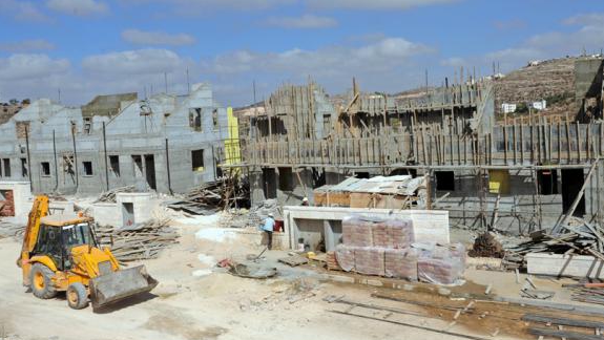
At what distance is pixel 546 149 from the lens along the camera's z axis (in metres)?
20.4

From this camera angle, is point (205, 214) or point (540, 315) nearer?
point (540, 315)

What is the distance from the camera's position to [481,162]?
70.1 ft

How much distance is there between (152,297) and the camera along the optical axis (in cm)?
1564

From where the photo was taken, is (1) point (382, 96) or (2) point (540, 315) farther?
(1) point (382, 96)

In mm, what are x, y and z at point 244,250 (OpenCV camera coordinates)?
(-2047, 2844, 20794)

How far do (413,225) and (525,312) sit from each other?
16.9 ft

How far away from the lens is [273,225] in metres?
20.7

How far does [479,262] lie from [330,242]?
15.3 ft

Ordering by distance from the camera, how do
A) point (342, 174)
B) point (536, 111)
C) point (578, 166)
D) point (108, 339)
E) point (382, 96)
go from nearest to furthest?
point (108, 339)
point (578, 166)
point (342, 174)
point (382, 96)
point (536, 111)

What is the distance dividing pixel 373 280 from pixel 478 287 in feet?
9.13

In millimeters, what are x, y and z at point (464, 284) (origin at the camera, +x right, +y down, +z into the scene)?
(4331, 3059, 15684)

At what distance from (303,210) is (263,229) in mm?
2033

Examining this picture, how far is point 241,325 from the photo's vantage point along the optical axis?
43.7 feet

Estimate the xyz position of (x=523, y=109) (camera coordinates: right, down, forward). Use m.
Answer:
(27.72, -7.56, 73.59)

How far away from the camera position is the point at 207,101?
113ft

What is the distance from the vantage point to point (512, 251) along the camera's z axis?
1770cm

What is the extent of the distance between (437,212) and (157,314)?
8.63 metres

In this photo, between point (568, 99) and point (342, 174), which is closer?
point (342, 174)

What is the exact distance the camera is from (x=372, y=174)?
24.5m

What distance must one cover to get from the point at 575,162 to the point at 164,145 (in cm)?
2040

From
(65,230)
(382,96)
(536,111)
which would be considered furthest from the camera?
(536,111)

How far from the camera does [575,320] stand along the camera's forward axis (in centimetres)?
1251
